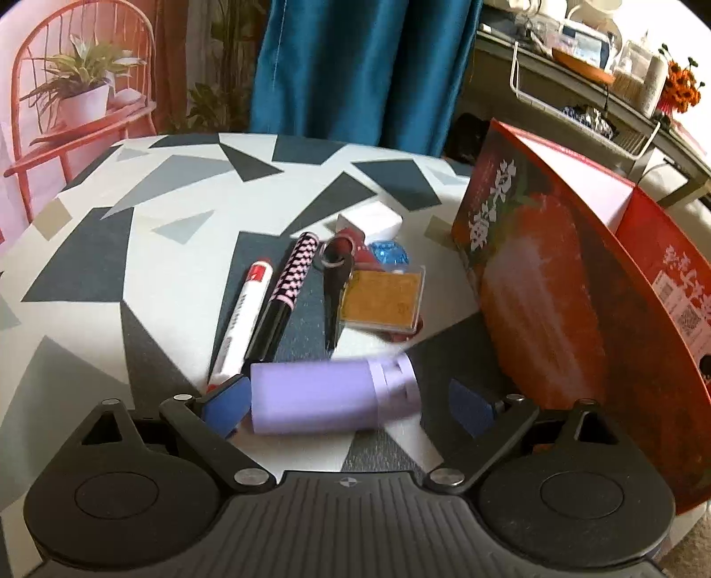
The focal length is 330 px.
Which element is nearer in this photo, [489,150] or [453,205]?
[489,150]

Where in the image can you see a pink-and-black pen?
[285, 298]

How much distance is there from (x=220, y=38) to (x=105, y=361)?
1.025 meters

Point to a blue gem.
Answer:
(391, 256)

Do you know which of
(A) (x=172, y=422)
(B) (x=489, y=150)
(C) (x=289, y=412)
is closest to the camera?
(A) (x=172, y=422)

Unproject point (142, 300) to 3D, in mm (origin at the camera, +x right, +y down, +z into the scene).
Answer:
(-147, 0, 204)

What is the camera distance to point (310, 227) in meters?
0.292

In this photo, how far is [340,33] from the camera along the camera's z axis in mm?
348

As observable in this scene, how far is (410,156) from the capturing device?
18.57 inches

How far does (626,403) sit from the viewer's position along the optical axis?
10.0 centimetres

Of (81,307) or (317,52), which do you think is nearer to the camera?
(81,307)

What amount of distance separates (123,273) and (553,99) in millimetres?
830

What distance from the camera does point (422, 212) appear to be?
1.140ft

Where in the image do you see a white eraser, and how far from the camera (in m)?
[369,220], 0.275 m

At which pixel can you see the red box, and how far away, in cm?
(556,311), 16.0 cm

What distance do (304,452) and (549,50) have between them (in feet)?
2.810

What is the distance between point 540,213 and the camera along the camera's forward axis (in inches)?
7.03

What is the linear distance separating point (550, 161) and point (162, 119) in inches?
37.19

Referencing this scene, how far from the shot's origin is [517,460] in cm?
6.1

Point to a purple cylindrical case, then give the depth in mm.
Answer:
(333, 396), 149 mm

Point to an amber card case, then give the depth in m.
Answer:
[382, 300], 0.214 m

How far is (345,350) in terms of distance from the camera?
210 millimetres

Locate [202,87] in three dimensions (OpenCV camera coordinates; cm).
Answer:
(-44.5, -64.7, 78.4)
